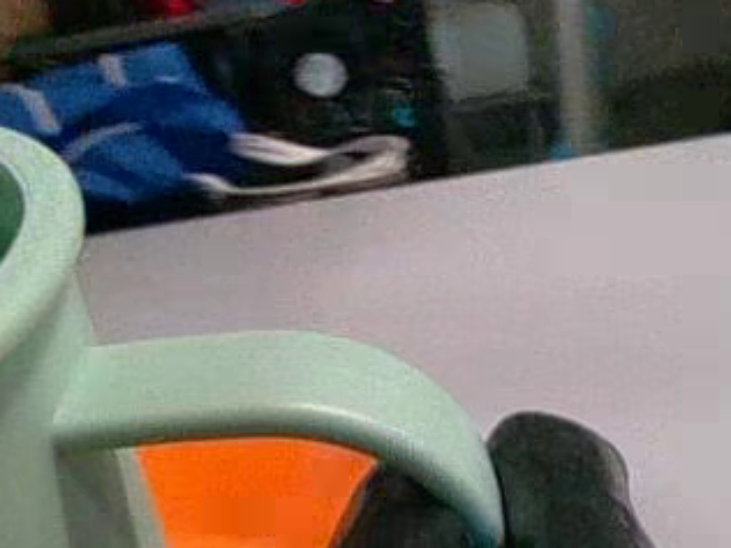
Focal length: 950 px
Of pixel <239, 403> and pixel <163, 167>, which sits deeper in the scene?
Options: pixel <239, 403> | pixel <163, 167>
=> pixel <163, 167>
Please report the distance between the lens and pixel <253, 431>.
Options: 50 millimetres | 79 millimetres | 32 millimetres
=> 79 millimetres
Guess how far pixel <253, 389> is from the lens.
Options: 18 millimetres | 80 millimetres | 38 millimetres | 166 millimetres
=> 80 millimetres
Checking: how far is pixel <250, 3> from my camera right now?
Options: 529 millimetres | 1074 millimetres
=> 1074 millimetres
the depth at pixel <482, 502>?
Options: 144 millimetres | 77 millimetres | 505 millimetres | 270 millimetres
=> 77 millimetres
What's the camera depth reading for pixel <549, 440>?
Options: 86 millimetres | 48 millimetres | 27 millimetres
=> 86 millimetres
